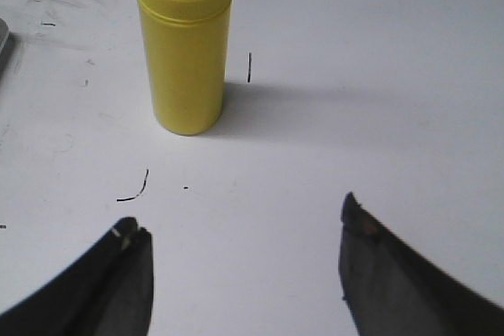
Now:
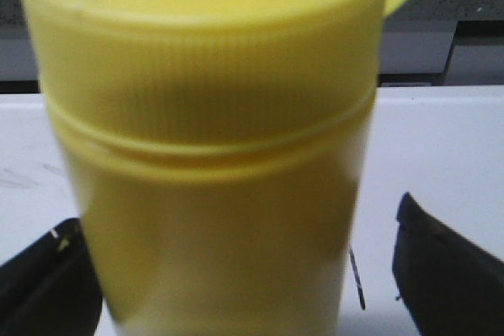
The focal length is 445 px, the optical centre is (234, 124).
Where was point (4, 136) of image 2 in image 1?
out of view
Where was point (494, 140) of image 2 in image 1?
[349, 7]
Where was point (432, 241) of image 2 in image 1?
on the gripper
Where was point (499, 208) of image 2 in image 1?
[331, 45]
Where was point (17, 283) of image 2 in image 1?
on the gripper
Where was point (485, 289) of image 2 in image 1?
on the gripper
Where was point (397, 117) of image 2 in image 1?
out of view
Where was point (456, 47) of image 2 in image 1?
out of view
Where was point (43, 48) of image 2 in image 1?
out of view
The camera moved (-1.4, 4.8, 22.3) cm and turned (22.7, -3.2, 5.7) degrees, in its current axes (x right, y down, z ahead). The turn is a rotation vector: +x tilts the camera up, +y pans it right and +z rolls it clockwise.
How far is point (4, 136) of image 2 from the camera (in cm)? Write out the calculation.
Same point in image 1: out of view, so can't triangulate
Estimated depth ~ 31.2 cm
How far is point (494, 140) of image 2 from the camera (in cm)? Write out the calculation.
Same point in image 1: (349, 7)
Lens distortion: small
Corrected for the turn = (349, 7) rotated by (-22.7, 3.2, -5.7) degrees = (369, 174)
Disparity in x = 369 - 494 = -125 px
Pixels from centre = 369 - 234 = 135 px
Depth = (focal length * move right - pixels from centre * move ahead) / disparity = (445 * (-1.4) - 135 * 22.3) / (-125) = (-623 - 3010.5) / (-125) = -3633.5 / (-125) = 29.1 cm
